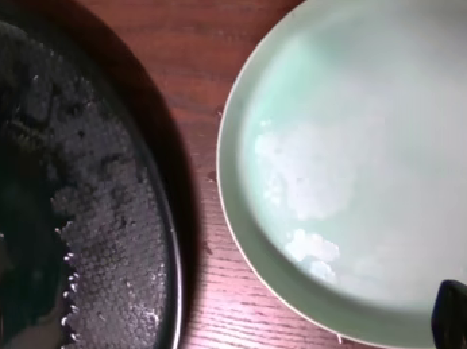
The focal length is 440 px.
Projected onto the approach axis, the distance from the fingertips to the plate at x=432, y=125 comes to 14.0 centimetres.
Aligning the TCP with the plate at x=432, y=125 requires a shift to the right.
